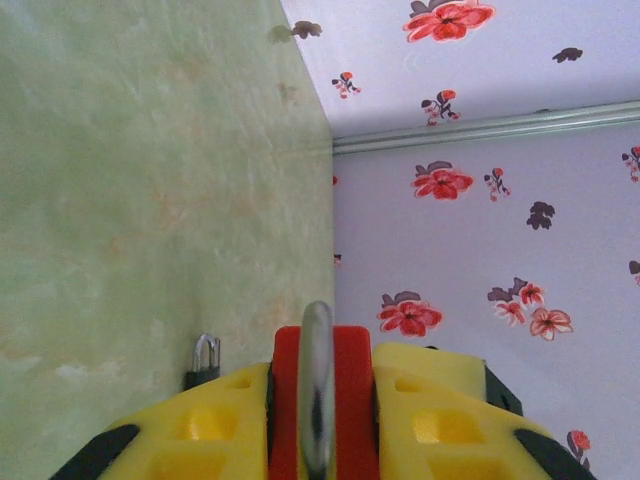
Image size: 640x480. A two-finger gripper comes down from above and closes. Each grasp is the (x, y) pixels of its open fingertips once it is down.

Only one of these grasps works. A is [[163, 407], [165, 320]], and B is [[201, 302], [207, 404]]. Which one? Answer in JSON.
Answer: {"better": "B", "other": "misses"}

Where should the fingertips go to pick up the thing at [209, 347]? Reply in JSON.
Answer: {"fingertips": [[200, 317], [200, 392]]}

